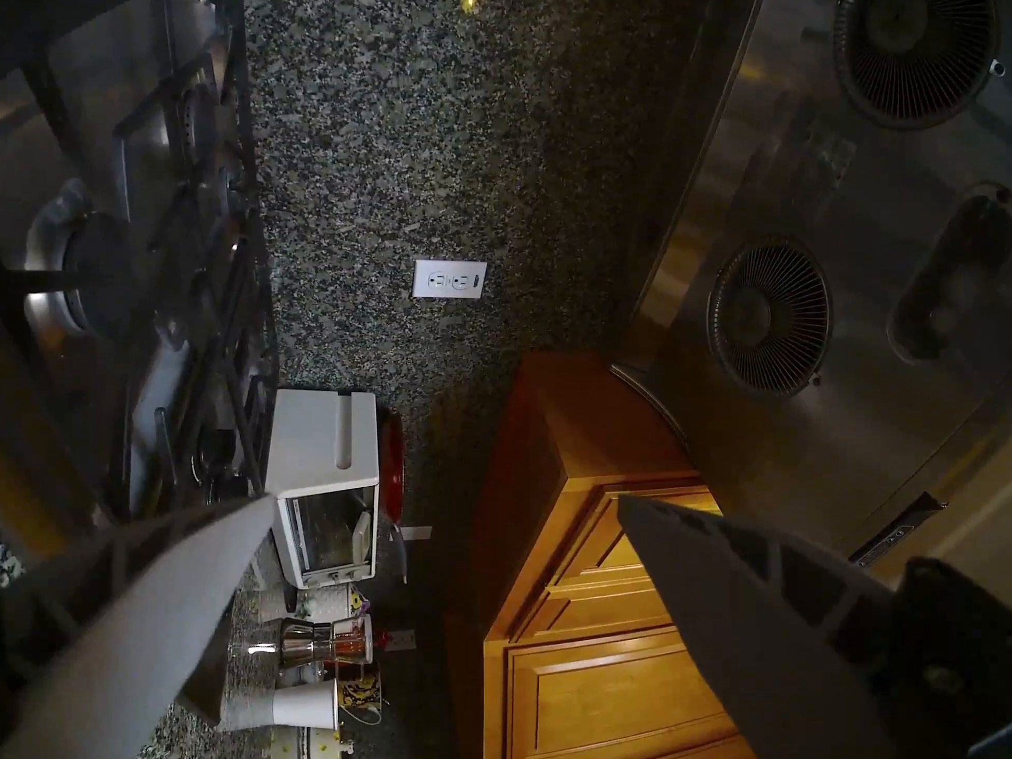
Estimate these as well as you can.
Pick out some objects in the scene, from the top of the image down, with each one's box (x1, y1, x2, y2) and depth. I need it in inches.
- white electrical outlet: [412, 259, 487, 299]; 31.3 in
- white toaster oven: [266, 389, 380, 589]; 30.9 in

